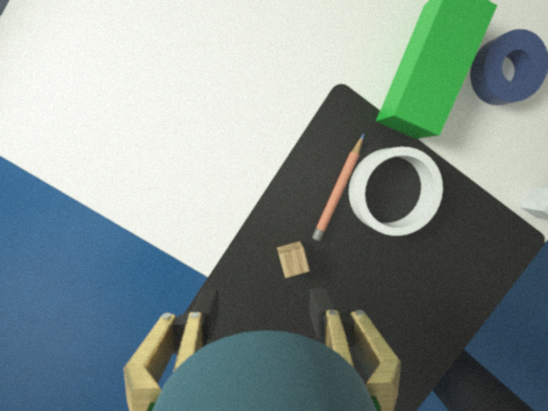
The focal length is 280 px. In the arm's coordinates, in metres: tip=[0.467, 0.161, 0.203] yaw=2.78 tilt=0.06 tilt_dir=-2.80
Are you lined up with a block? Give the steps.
Block: pixel (293, 259)
Where the gripper would land: (259, 244)
Gap right in the image ≈ 0.035 m
Gap up in the image ≈ -0.009 m
Image right, in the arm's axes = (cos(yaw), sin(yaw)) = (cos(2.78), sin(2.78)) = (-0.935, 0.354)
Image up, in the arm's axes = (-sin(yaw), cos(yaw)) = (-0.354, -0.935)
Move = gap right · image right + gap up · image up = 0.035 · (-0.935, 0.354) + (-0.009) · (-0.354, -0.935) = (-0.030, 0.021) m
Target = tip + move = (0.467, 0.161) + (-0.030, 0.021) = (0.437, 0.182) m
Length of the move = √((-0.030)² + 0.021²) = 0.037 m
Lined up (within 0.02 m)? 0.037 ≥ 0.02, so no
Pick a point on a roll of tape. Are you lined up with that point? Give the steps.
Roll of tape: pixel (425, 197)
Where the gripper would land: (259, 244)
Gap right in the image ≈ 0.184 m
Gap up in the image ≈ 0.054 m
Image right, in the arm's axes = (cos(yaw), sin(yaw)) = (cos(2.78), sin(2.78)) = (-0.935, 0.354)
Image up, in the arm's axes = (-sin(yaw), cos(yaw)) = (-0.354, -0.935)
Move = gap right · image right + gap up · image up = 0.184 · (-0.935, 0.354) + 0.054 · (-0.354, -0.935) = (-0.191, 0.015) m
Target = tip + move = (0.467, 0.161) + (-0.191, 0.015) = (0.276, 0.176) m
Length of the move = √((-0.191)² + 0.015²) = 0.192 m
Lined up (within 0.02 m)? 0.192 ≥ 0.02, so no
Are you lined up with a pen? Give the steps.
Pen: pixel (337, 191)
Where the gripper would land: (259, 244)
Gap right in the image ≈ 0.085 m
Gap up in the image ≈ 0.061 m
Image right, in the arm's axes = (cos(yaw), sin(yaw)) = (cos(2.78), sin(2.78)) = (-0.935, 0.354)
Image up, in the arm's axes = (-sin(yaw), cos(yaw)) = (-0.354, -0.935)
Move = gap right · image right + gap up · image up = 0.085 · (-0.935, 0.354) + 0.061 · (-0.354, -0.935) = (-0.101, -0.027) m
Target = tip + move = (0.467, 0.161) + (-0.101, -0.027) = (0.366, 0.134) m
Length of the move = √((-0.101)² + (-0.027)²) = 0.105 m
Lined up (within 0.02 m)? 0.105 ≥ 0.02, so no
